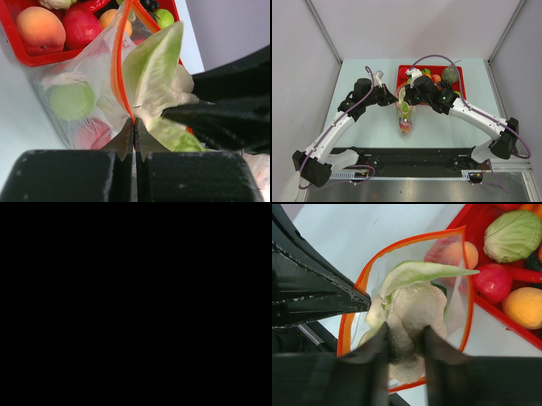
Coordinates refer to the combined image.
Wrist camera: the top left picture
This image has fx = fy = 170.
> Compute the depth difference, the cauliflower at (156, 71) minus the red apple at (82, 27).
Roughly -6.1 inches.
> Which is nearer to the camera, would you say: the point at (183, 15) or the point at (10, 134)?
The point at (10, 134).
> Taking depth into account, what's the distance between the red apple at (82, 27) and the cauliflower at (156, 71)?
~8.7 inches
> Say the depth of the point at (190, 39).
Depth: 26.2 inches.
